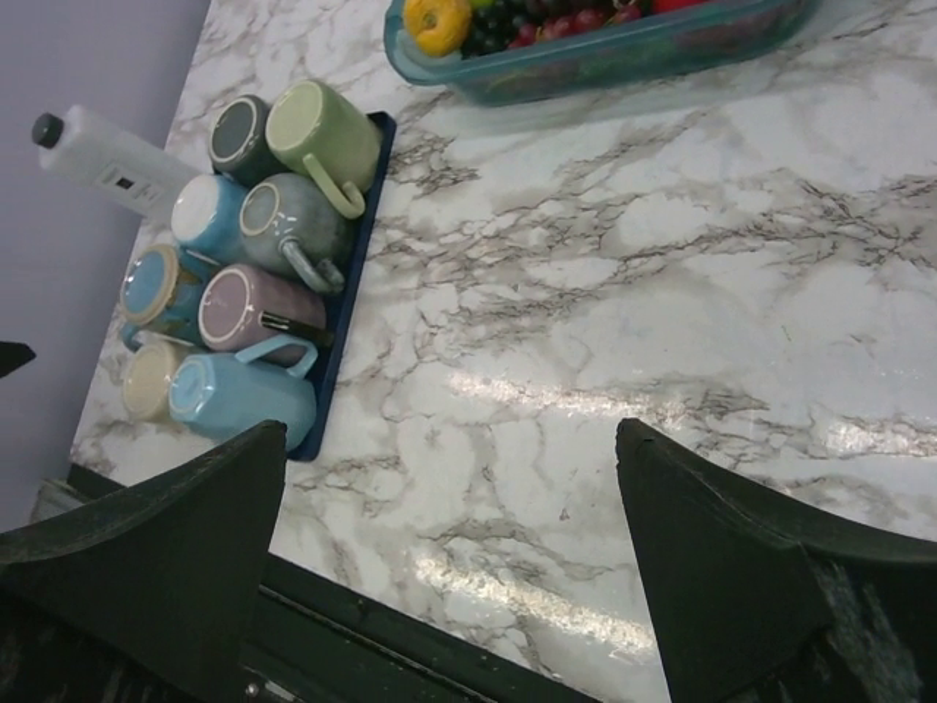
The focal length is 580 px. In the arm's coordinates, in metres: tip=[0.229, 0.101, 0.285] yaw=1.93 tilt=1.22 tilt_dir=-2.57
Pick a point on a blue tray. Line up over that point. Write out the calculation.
Blue tray: pixel (340, 306)
Spot straight below the gripper: (672, 487)
Offset right in the picture ≈ -0.292 m
Offset up in the picture ≈ 0.183 m
Picture right, in the arm's axes = (cos(yaw), sin(yaw)) = (cos(1.93), sin(1.93)) = (-0.352, 0.936)
Picture up, in the arm's axes = (-sin(yaw), cos(yaw)) = (-0.936, -0.352)
Move = offset right * picture right + offset up * picture up = -0.292 * (-0.352, 0.936) + 0.183 * (-0.936, -0.352) = (-0.069, -0.338) m
Target = tip + move = (0.229, 0.101) + (-0.069, -0.338) = (0.160, -0.237) m
Length of the move = sqrt((-0.069)^2 + (-0.338)^2) = 0.345 m
Already lined up (within 0.02 m)? 0.345 >= 0.02, so no
